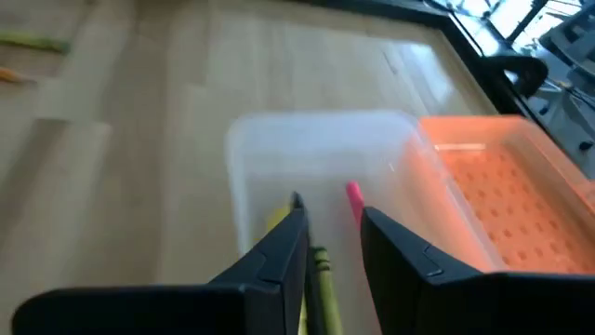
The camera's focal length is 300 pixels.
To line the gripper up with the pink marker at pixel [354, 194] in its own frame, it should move 0.02 m right and 0.03 m down.
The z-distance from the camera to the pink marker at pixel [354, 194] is 0.20 m.
